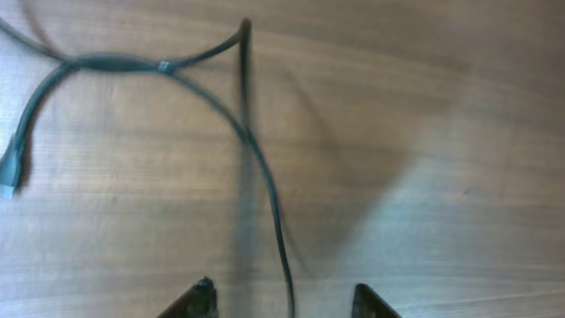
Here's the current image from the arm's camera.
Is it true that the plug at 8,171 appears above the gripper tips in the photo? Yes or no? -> Yes
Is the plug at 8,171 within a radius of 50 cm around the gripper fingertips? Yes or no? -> Yes
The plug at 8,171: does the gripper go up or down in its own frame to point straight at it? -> Down
